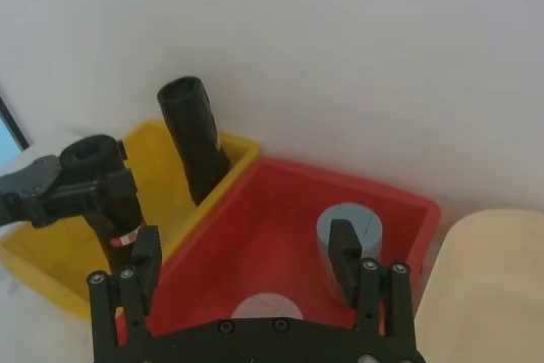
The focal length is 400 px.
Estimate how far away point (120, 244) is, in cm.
35.6
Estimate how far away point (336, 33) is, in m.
0.321
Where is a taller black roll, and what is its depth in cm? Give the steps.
Pixel: (182, 98)
Opposite edges: (175, 145), (216, 131)
Apparent span = √((216 - 175)² + (145 - 131)²) = 43 px
True span ≈ 4.2 cm
Depth = focal length · true span / apparent span = 400 · 4.2 / 43 = 39.1 cm
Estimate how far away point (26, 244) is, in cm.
41.0
